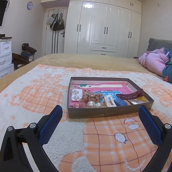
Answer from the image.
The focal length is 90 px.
A string stretched from the shallow brown cardboard tray at (109,114) to the spot at pixel (103,13) would measure two hundred ninety-two centimetres.
Measured from the camera, the shallow brown cardboard tray at (109,114) is twenty-six centimetres away.
The scene depth at the spot at pixel (25,54) is one hundred eighty-two centimetres.
The distance separating the spot at pixel (55,15) and the spot at pixel (117,102) is roughly three hundred fifty-seven centimetres.
From where the picture was taken, the spot at pixel (103,13) is about two hundred twelve centimetres away.
The spot at pixel (55,15) has a depth from the camera of two hundred forty-eight centimetres.
The actual distance between the spot at pixel (92,57) and the spot at pixel (122,45) is close to one hundred eighty-one centimetres.
The distance from the camera to the spot at pixel (122,45) comes out to two hundred fifty-five centimetres.
